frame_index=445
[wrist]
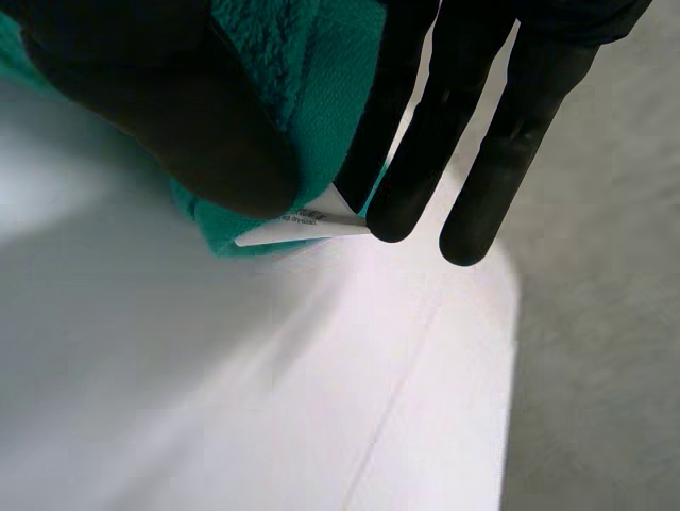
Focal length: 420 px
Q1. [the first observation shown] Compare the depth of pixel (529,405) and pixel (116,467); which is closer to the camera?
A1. pixel (116,467)

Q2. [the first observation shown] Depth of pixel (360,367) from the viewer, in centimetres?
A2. 25.7

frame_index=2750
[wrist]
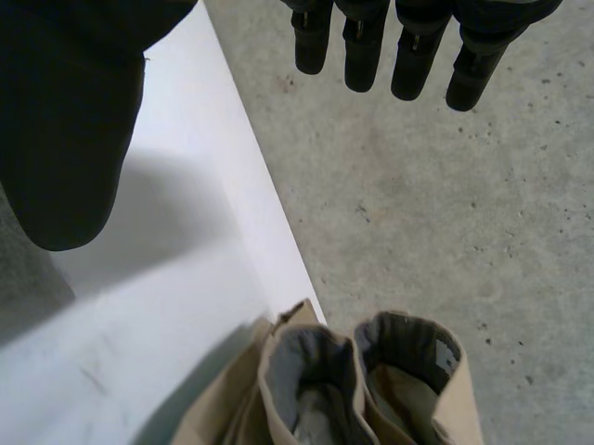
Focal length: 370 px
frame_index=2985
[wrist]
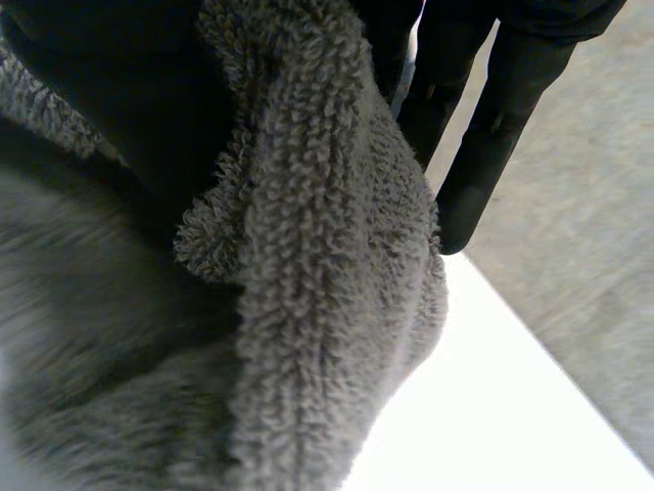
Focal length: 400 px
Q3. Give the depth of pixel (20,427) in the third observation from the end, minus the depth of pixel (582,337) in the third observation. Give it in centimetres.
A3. -43.7

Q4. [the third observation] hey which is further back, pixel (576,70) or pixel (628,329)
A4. pixel (576,70)

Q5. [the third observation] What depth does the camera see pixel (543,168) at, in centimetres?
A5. 65.2

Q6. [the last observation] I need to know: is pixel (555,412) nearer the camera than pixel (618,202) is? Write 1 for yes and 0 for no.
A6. 1

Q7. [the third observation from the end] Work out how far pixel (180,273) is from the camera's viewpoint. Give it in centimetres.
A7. 19.3

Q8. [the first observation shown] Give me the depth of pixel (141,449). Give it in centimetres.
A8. 14.9

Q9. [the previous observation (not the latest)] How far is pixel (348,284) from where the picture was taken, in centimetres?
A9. 53.7

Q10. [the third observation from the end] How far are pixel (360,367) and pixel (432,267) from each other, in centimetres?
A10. 16.5

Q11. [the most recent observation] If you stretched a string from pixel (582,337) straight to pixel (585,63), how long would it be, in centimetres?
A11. 43.5

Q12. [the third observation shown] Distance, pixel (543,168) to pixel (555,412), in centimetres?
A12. 42.5

